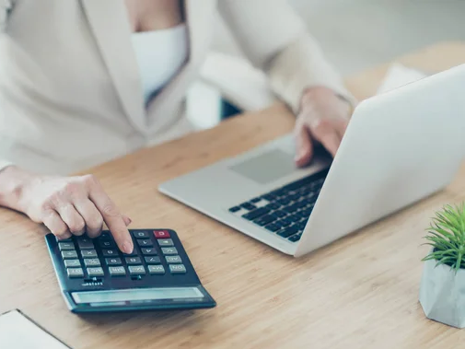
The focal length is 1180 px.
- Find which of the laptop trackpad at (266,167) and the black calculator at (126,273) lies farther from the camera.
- The laptop trackpad is farther.
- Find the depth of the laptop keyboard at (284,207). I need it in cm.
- Roughly 140.6cm from the viewpoint.
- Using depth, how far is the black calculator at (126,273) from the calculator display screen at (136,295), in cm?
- About 3.9cm apart.
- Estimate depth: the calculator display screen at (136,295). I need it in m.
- 1.200m, roughly.
